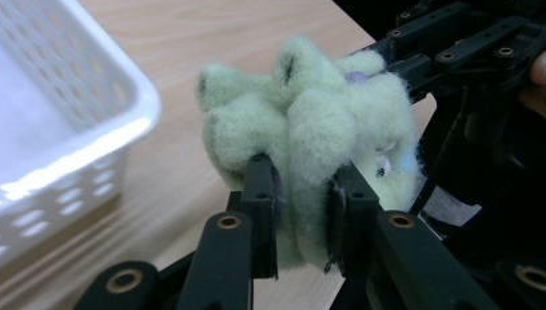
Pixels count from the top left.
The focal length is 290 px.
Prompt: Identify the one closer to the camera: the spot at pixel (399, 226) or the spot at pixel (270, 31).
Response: the spot at pixel (399, 226)

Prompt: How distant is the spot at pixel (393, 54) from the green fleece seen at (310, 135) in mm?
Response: 121 mm or so.

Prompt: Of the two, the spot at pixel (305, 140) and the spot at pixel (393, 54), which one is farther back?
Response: I'd go with the spot at pixel (393, 54).

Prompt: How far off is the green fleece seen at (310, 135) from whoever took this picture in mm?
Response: The green fleece seen at (310, 135) sits about 85 mm away.

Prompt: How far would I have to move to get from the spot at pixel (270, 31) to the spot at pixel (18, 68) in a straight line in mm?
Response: About 231 mm apart.

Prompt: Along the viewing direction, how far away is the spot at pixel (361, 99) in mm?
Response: Looks like 94 mm.

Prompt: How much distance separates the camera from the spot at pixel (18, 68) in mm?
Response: Roughly 175 mm from the viewpoint.

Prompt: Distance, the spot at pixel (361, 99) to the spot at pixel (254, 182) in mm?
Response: Best guess: 45 mm.

